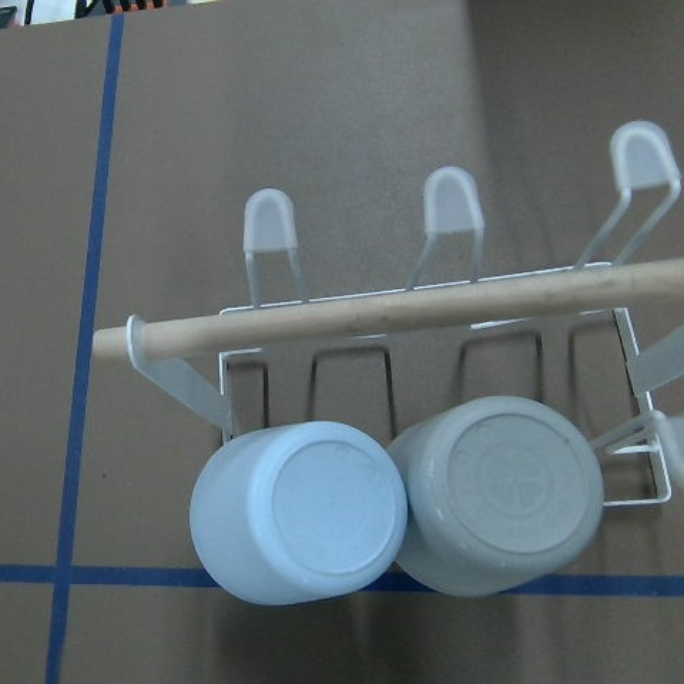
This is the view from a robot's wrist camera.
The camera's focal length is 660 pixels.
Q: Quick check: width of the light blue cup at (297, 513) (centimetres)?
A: 5.7
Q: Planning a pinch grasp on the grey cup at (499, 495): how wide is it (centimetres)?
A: 6.0
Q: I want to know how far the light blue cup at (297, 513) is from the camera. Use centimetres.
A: 21.6
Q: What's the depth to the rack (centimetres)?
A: 21.3
